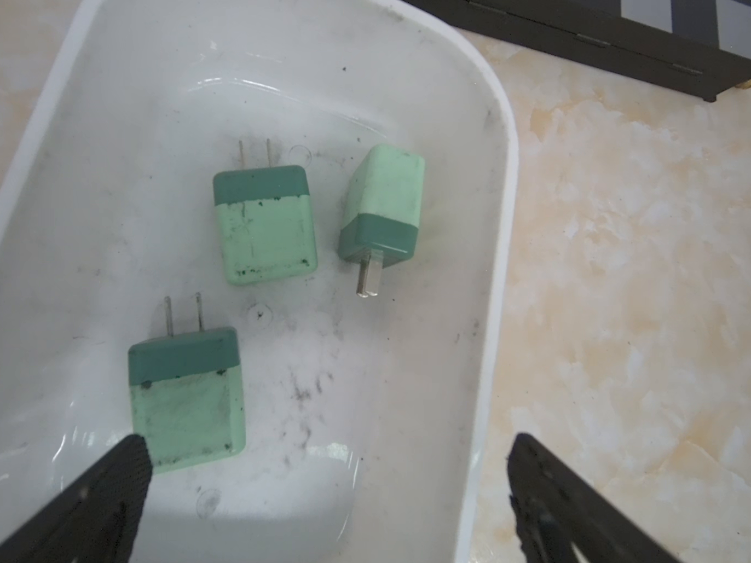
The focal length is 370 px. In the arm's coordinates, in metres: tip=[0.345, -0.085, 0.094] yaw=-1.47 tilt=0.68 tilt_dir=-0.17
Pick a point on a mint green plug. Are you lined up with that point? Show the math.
Mint green plug: at (385, 196)
Where the gripper would land, going straight down: (296, 396)
Error right in the picture ≈ 0.030 m
Error up in the picture ≈ 0.081 m
Picture right, in the arm's axes = (cos(yaw), sin(yaw)) = (cos(-1.47), sin(-1.47)) = (0.101, -0.995)
Picture up, in the arm's axes = (-sin(yaw), cos(yaw)) = (0.995, 0.101)
Move = error right × picture right + error up × picture up = 0.030 × (0.101, -0.995) + 0.081 × (0.995, 0.101) = (0.084, -0.022) m
Target = tip + move = (0.345, -0.085) + (0.084, -0.022) = (0.429, -0.107) m
Length of the move = √(0.084² + (-0.022)²) = 0.087 m
Lined up (within 0.02 m)? 0.087 ≥ 0.02, so no
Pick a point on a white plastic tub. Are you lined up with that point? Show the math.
White plastic tub: at (224, 43)
Where the gripper would land, going straight down: (296, 396)
Error right in the picture ≈ -0.039 m
Error up in the picture ≈ 0.152 m
Picture right, in the arm's axes = (cos(yaw), sin(yaw)) = (cos(-1.47), sin(-1.47)) = (0.101, -0.995)
Picture up, in the arm's axes = (-sin(yaw), cos(yaw)) = (0.995, 0.101)
Move = error right × picture right + error up × picture up = -0.039 × (0.101, -0.995) + 0.152 × (0.995, 0.101) = (0.147, 0.054) m
Target = tip + move = (0.345, -0.085) + (0.147, 0.054) = (0.492, -0.031) m
Length of the move = √(0.147² + 0.054²) = 0.157 m
Lined up (within 0.02 m)? 0.157 ≥ 0.02, so no
